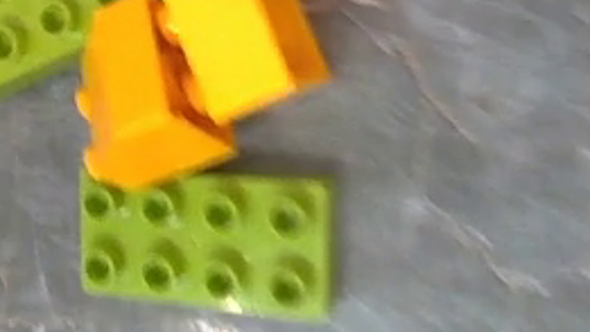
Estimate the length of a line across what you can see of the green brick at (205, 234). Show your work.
Physical span ~ 3.2 cm
Edge pixels: (201, 306), (210, 173)
Apparent span = sqrt((210 - 201)**2 + (306 - 173)**2) = 133 px
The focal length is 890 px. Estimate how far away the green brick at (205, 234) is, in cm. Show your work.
Distance = focal length * physical span / apparent span = 890 * 3.2 / 133 = 21.4 cm
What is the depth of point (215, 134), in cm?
19.6
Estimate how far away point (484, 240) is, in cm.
19.4
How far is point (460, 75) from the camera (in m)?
0.195
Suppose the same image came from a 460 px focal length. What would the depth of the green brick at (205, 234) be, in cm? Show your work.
Distance = focal length * physical span / apparent span = 460 * 3.2 / 133 = 11.1 cm
